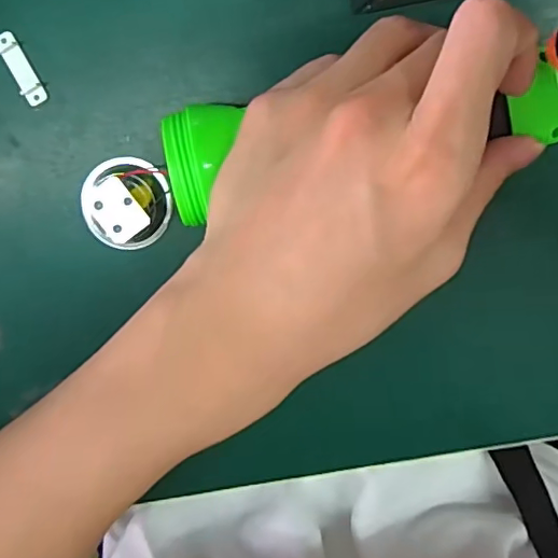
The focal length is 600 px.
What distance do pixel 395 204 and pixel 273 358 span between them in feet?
0.216

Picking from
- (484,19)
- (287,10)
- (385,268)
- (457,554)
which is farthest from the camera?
(457,554)

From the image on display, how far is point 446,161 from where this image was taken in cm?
18.2

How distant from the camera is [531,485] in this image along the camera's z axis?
369mm

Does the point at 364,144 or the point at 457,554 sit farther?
the point at 457,554

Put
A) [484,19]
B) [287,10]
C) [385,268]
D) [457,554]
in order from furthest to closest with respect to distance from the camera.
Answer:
1. [457,554]
2. [287,10]
3. [385,268]
4. [484,19]

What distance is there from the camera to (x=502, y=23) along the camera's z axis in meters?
0.171

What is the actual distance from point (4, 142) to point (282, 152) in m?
0.152

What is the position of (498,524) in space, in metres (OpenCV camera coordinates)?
(0.114, 0.125, 0.358)

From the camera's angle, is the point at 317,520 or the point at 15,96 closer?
the point at 15,96

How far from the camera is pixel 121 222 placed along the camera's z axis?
26.1cm

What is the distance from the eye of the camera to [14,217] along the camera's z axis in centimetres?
28.4

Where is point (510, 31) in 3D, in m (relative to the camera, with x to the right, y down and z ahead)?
(0.067, -0.073, 0.173)

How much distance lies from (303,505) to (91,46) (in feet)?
0.923

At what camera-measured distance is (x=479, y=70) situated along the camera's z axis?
0.175 m

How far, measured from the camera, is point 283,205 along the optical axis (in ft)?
0.660

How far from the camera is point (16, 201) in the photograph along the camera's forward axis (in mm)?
281

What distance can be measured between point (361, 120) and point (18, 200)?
0.594ft

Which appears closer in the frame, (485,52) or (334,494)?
(485,52)

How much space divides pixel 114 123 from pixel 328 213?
0.132 meters

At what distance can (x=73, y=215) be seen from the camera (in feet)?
0.924

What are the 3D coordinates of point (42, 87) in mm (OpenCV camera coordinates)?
(-113, -92, 266)

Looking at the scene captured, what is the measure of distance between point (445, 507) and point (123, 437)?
0.690ft
